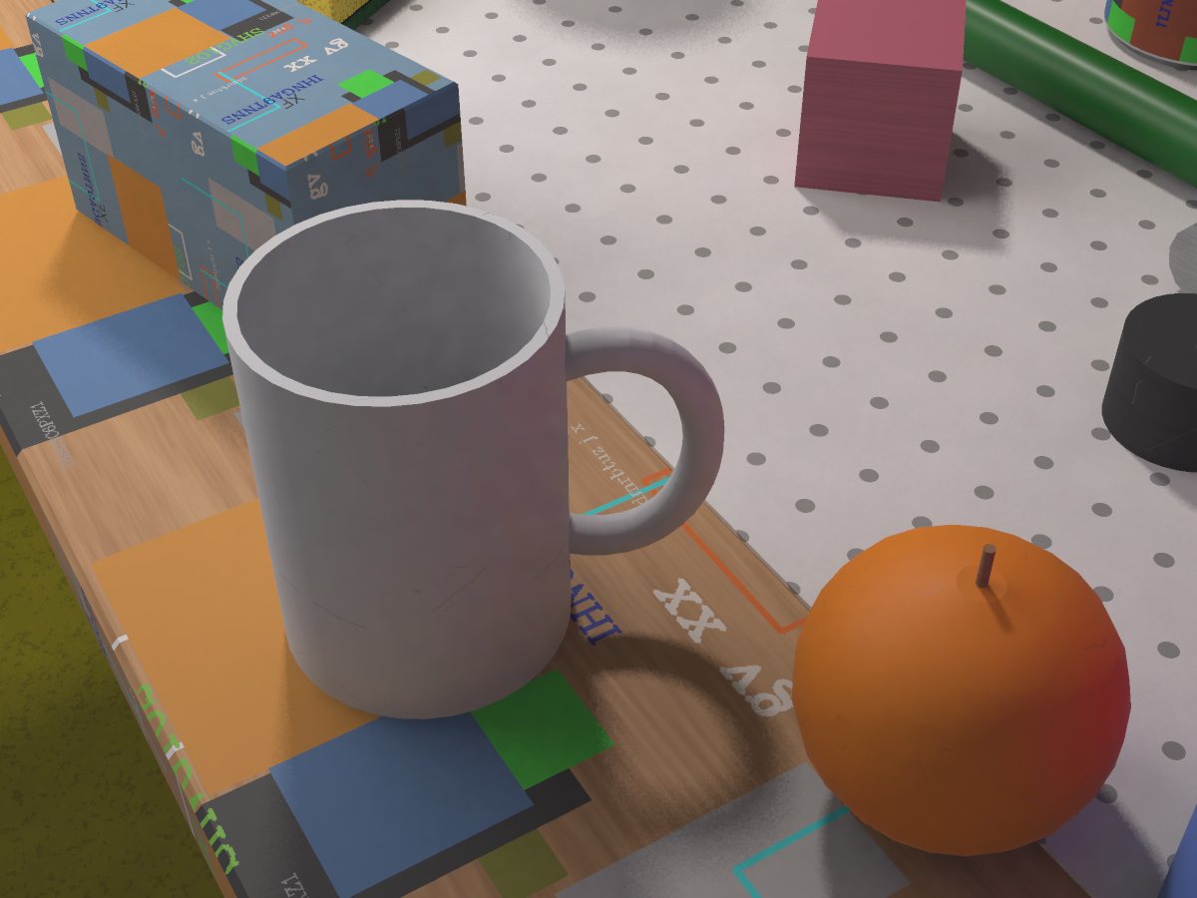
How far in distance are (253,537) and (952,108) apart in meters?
0.261

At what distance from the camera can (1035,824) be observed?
1.061 feet

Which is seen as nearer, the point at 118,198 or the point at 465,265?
the point at 465,265

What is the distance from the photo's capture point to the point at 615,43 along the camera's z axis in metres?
0.623

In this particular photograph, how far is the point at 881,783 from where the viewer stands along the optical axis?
32.3 centimetres

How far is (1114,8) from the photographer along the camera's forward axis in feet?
2.020

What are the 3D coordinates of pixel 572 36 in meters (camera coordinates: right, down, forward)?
(-0.010, -0.161, 0.627)

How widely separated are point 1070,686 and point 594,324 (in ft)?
0.715

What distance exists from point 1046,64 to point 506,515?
0.322 m

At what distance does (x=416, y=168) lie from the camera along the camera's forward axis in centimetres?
46.5

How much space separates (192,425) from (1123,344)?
263 millimetres

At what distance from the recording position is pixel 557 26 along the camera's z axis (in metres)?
0.633

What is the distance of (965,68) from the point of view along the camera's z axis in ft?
1.996

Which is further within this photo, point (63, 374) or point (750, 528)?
point (63, 374)

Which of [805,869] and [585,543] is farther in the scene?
[585,543]

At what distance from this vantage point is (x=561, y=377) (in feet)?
1.144

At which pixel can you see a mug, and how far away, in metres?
[440,481], 0.333 metres

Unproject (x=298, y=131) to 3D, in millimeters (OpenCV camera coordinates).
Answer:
(-82, -87, 442)
